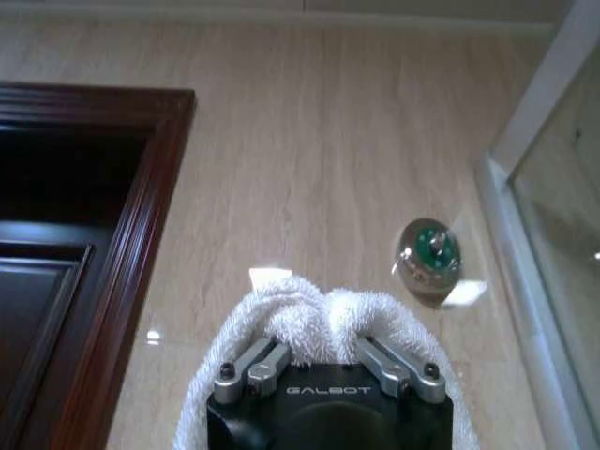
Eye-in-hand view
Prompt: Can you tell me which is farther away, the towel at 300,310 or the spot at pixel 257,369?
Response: towel at 300,310

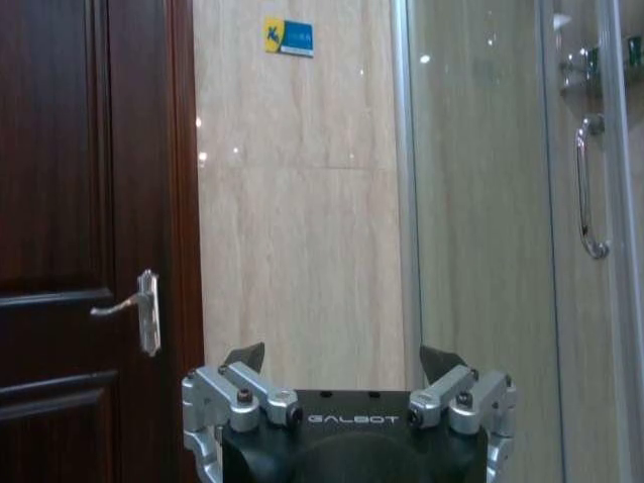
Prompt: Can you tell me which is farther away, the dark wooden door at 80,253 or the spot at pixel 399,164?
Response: spot at pixel 399,164

